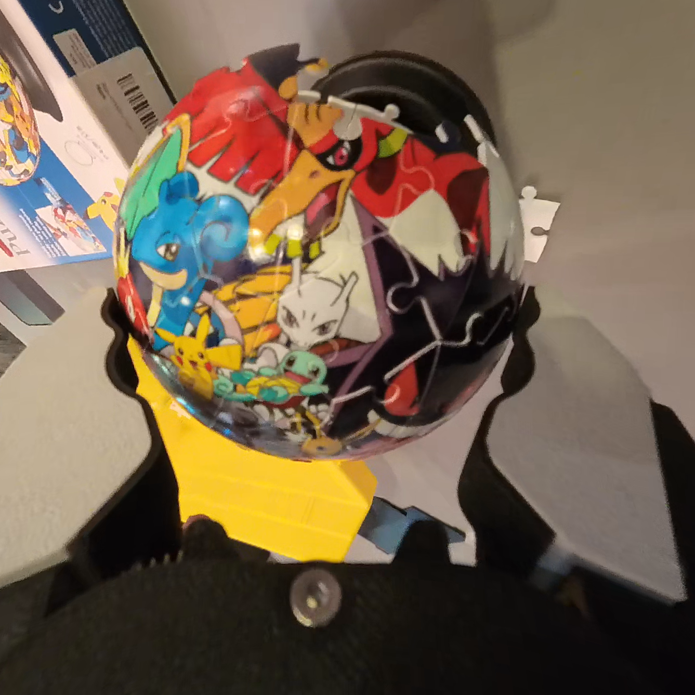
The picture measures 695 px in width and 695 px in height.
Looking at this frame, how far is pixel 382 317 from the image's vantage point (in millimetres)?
85

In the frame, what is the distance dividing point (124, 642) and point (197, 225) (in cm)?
6.6

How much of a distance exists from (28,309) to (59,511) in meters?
0.51

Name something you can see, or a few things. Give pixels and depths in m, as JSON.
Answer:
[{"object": "puzzle ball", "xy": [317, 256], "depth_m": 0.079}, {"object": "white counter", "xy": [630, 78], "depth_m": 0.134}]

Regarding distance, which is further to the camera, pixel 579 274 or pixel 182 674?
pixel 579 274

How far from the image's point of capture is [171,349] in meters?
0.10

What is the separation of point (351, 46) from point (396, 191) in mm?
112

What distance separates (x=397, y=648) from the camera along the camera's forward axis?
49 millimetres

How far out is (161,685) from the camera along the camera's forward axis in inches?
1.77

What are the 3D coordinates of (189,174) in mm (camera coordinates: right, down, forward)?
(-33, -36, 81)

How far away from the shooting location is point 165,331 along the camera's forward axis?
9.4 centimetres

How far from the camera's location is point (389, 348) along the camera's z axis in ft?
0.29

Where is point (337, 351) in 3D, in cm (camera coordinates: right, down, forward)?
(-0.2, 0.0, 8.7)

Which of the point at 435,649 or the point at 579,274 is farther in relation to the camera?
the point at 579,274

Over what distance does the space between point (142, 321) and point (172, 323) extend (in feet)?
0.04

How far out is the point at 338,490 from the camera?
1.252 ft

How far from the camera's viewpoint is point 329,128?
0.08 m
